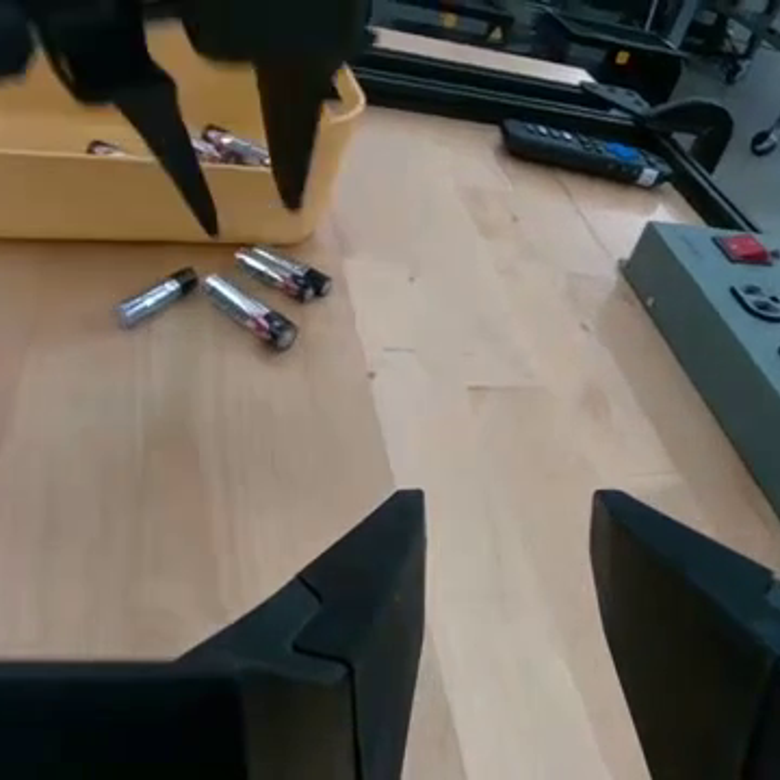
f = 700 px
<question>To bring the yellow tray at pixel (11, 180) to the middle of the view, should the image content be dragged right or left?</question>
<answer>Right.</answer>
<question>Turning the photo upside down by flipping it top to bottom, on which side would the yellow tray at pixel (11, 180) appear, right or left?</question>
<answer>Left.</answer>
